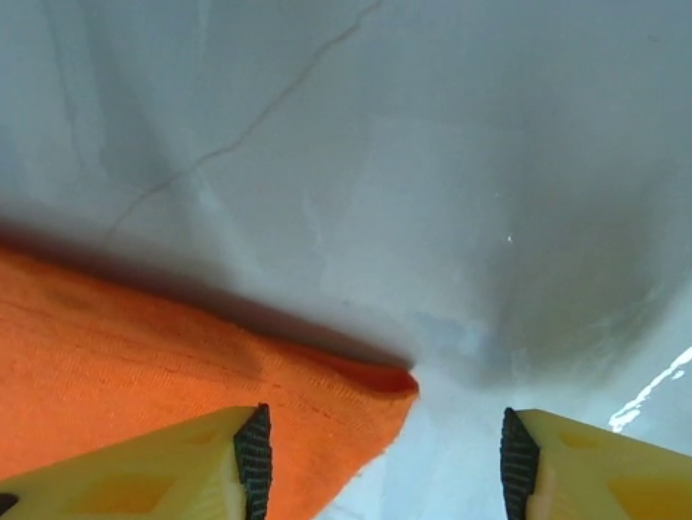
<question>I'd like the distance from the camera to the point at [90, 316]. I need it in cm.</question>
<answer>9.8 cm.</answer>
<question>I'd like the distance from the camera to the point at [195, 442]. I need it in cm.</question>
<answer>8.0 cm.</answer>
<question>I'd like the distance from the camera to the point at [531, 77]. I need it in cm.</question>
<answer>5.7 cm.</answer>
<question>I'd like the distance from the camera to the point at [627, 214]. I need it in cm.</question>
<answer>6.7 cm.</answer>
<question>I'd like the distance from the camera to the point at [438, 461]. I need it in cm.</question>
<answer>12.2 cm.</answer>
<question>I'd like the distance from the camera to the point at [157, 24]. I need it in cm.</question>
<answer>5.9 cm.</answer>
